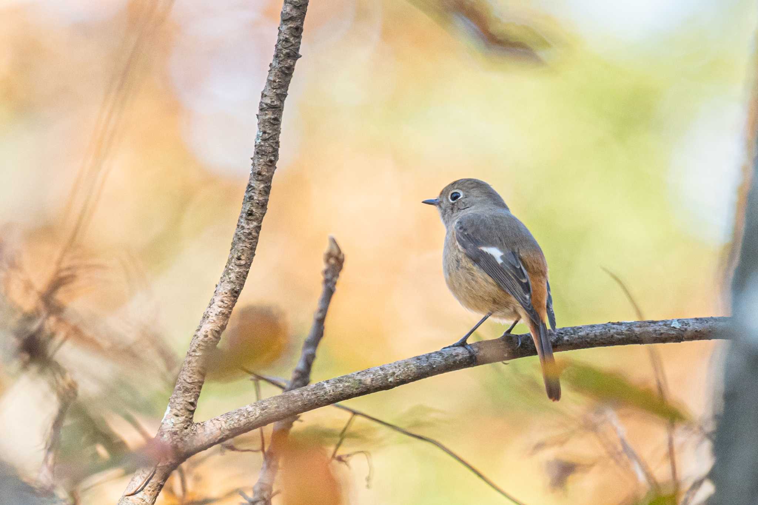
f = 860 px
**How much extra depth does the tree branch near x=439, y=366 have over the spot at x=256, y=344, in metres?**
0.096 meters

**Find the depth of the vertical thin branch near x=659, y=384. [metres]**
0.444 meters

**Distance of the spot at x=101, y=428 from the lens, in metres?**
0.440 meters

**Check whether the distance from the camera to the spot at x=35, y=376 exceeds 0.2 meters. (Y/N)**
Y

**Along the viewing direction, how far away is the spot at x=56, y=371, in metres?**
0.457 meters

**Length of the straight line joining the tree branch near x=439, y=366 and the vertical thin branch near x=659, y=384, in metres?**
0.166 meters

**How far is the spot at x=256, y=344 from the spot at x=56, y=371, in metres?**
0.107 meters

